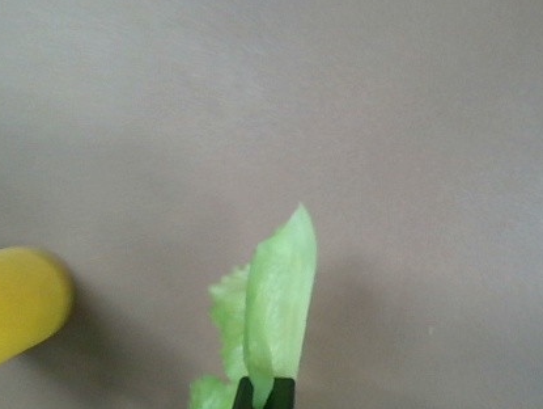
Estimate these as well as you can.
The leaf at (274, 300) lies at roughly 0.159 meters from the camera.
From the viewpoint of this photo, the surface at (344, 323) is 0.231 meters away.
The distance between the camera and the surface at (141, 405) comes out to 0.243 meters.
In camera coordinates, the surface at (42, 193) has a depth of 0.247 meters.
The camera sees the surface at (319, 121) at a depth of 0.230 meters.
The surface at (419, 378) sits 0.228 meters from the camera.
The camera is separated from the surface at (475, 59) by 0.221 meters.
